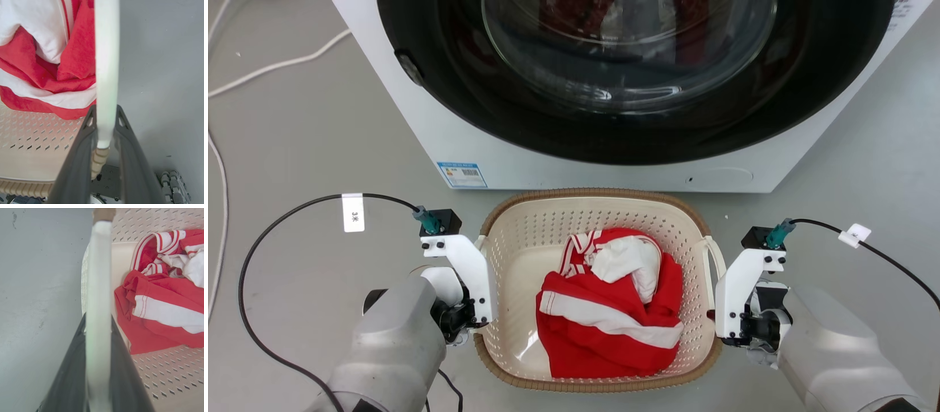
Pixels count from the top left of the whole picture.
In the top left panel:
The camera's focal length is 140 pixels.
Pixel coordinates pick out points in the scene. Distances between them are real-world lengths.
Query: What's the straight distance from the spot at pixel 170,93 over to the spot at pixel 135,9?
Result: I get 21.1 centimetres.
Query: Camera distance of the spot at pixel 135,9?
Result: 30.9 centimetres or so.
Query: does the camera sit more than 60 centimetres from the spot at pixel 174,54
True or false?
Result: false
Query: Can you tell if the spot at pixel 137,86 is more than 20 centimetres away from the camera? True or false?
Result: true
